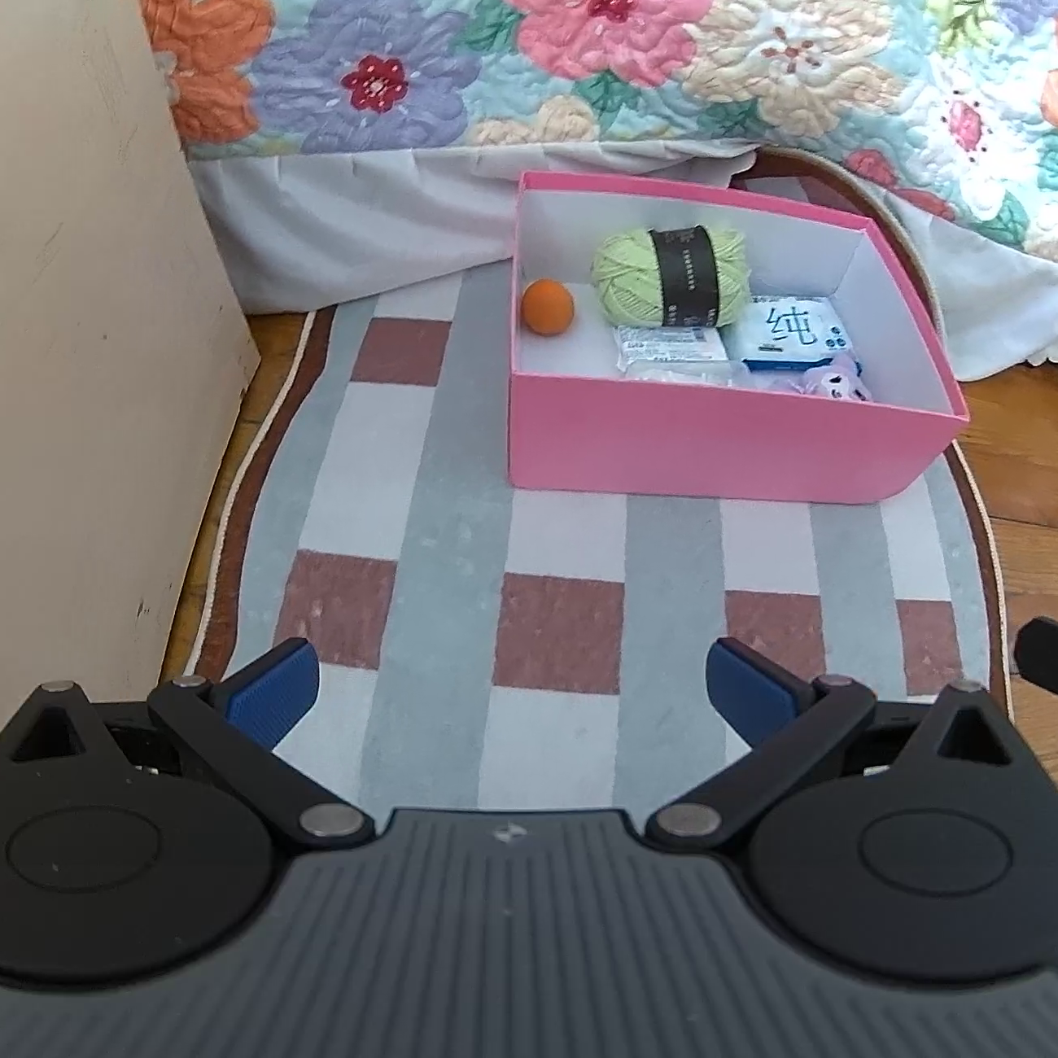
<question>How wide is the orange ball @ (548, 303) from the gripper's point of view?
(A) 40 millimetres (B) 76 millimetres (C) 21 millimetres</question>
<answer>A</answer>
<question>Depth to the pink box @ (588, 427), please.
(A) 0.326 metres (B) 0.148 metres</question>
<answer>A</answer>
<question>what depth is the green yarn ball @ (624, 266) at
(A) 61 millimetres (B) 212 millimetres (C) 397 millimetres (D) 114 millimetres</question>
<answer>C</answer>
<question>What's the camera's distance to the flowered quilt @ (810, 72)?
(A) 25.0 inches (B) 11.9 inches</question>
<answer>B</answer>
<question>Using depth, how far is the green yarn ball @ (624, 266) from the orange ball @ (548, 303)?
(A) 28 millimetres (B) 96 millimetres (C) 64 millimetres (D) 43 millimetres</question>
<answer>C</answer>
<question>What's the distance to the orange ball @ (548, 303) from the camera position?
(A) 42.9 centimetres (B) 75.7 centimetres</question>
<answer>A</answer>
